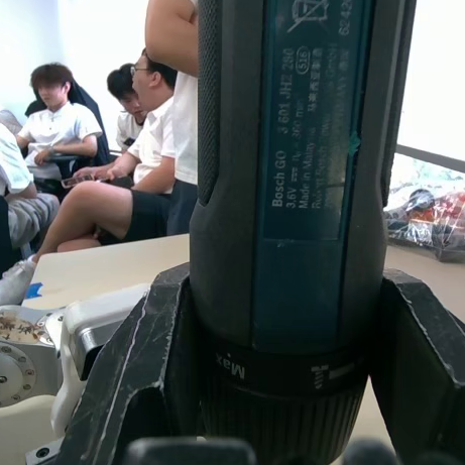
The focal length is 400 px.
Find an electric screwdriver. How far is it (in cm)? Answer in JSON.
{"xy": [304, 67], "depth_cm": 5.7}
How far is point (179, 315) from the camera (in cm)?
6.9
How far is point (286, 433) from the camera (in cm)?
7.5
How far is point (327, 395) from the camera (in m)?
0.073
